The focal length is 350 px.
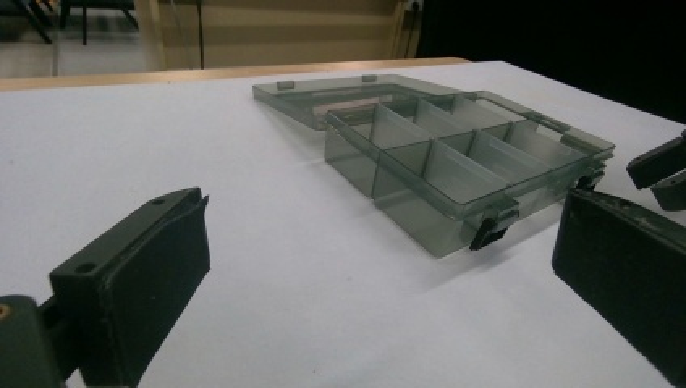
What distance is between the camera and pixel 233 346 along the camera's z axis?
0.15 m

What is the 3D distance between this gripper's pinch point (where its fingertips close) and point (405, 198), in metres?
0.10

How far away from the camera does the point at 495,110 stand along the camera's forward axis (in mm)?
332

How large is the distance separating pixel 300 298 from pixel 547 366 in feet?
0.39

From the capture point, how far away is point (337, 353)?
0.499 feet

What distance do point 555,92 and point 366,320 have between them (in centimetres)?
53.3

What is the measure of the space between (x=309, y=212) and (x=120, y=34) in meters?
3.45

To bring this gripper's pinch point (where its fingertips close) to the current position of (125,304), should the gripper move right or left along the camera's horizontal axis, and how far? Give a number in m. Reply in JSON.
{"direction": "left", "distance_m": 0.047}

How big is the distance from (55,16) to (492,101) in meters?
3.87

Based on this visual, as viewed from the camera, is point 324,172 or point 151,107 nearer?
point 324,172

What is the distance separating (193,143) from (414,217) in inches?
7.29

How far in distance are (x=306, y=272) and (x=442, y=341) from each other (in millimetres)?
75

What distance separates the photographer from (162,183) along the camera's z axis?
9.12 inches

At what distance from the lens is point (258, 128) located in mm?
314

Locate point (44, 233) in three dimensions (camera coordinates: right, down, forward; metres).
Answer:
(-0.157, 0.021, 0.184)

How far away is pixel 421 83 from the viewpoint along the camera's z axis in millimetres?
456

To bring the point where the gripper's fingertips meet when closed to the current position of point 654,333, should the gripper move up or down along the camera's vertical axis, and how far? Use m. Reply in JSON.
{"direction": "down", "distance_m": 0.020}

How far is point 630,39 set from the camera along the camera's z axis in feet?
2.95

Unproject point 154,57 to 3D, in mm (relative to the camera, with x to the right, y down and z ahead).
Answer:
(-779, -568, 1451)

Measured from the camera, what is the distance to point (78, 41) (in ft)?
8.54

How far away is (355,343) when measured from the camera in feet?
0.52

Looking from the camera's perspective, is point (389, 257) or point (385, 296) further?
point (389, 257)

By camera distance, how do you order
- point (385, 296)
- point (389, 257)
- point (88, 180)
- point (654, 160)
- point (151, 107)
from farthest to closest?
point (151, 107)
point (654, 160)
point (88, 180)
point (389, 257)
point (385, 296)

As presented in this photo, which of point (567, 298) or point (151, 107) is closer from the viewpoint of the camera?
point (567, 298)

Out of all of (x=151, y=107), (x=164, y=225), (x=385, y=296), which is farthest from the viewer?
(x=151, y=107)

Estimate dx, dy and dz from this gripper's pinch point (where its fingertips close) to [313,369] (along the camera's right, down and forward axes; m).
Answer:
(-0.022, 0.067, 0.033)

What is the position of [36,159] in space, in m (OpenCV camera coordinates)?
(-0.206, -0.023, 0.235)
